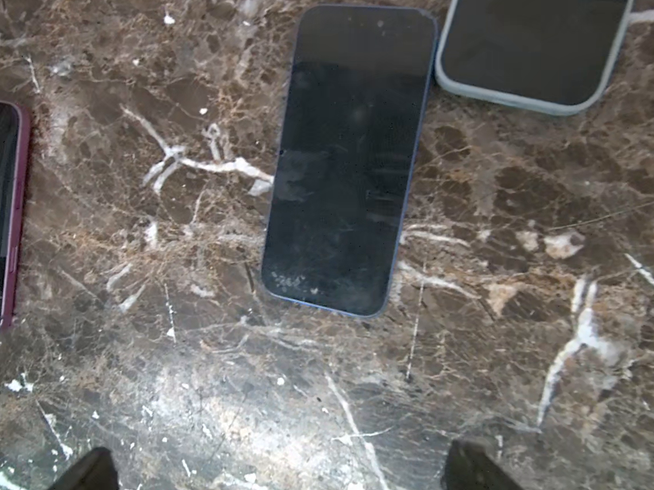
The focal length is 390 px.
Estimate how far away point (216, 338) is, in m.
0.231
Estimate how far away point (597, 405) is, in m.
0.183
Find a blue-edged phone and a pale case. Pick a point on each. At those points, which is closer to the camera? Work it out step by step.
Blue-edged phone: at (347, 162), depth ≈ 20.2 cm
Pale case: at (538, 6), depth ≈ 17.8 cm
Compare the depths: 17.8 < 20.2
Closer to the camera: pale case
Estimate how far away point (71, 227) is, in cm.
25.5
